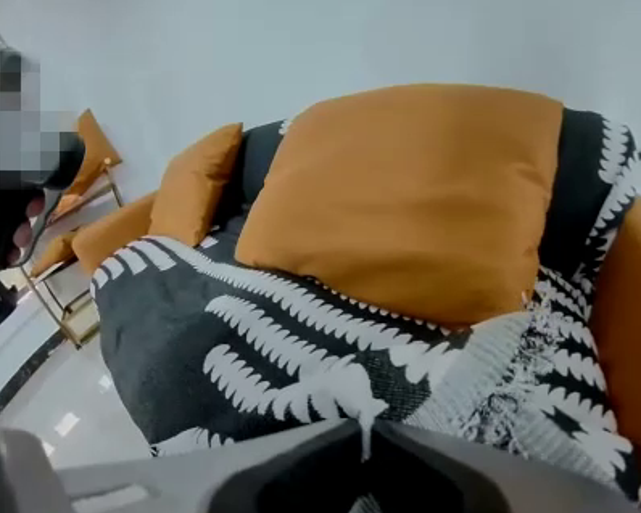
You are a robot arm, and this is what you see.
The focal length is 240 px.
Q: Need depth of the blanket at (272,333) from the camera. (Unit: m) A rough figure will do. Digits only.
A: 0.31
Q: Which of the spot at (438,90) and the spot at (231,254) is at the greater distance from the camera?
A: spot at (231,254)
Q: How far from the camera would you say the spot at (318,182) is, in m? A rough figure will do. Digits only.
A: 0.38
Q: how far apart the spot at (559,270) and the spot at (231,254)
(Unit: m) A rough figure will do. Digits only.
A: 0.68
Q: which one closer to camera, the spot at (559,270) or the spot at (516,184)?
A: spot at (516,184)
